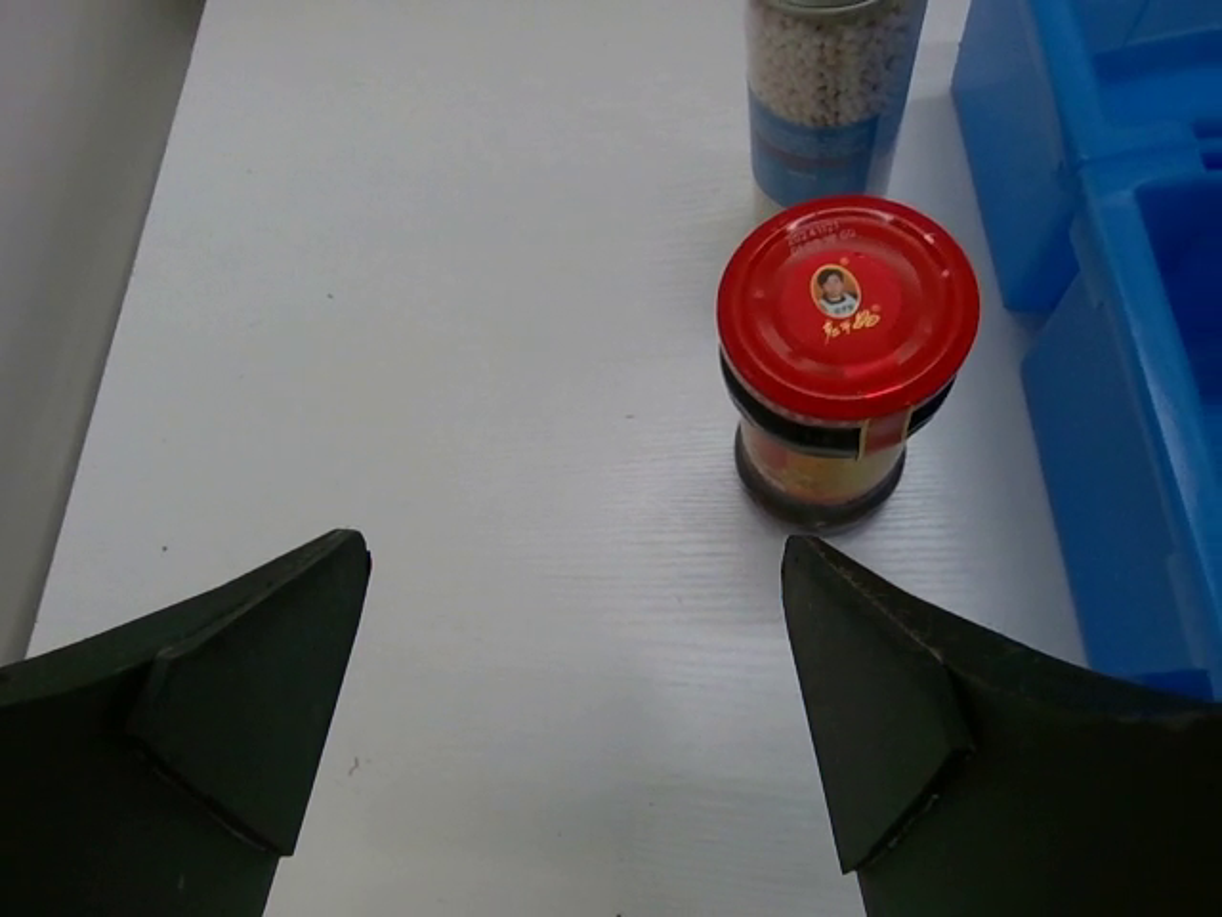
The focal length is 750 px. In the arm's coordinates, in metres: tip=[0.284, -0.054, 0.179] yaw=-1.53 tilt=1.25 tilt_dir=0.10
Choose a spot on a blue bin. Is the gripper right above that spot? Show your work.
Blue bin: pixel (1066, 85)
Where the gripper would land: (660, 653)
Gap right in the image ≈ 0.141 m
Gap up in the image ≈ 0.152 m
Image right, in the arm's axes = (cos(yaw), sin(yaw)) = (cos(-1.53), sin(-1.53)) = (0.041, -0.999)
Image up, in the arm's axes = (-sin(yaw), cos(yaw)) = (0.999, 0.041)
Move = gap right × image right + gap up × image up = 0.141 × (0.041, -0.999) + 0.152 × (0.999, 0.041) = (0.158, -0.135) m
New position = tip + move = (0.284, -0.054) + (0.158, -0.135) = (0.442, -0.189) m
Distance to move = √(0.158² + (-0.135)²) = 0.208 m
Lined up (within 0.02 m)? 0.208 ≥ 0.02, so no
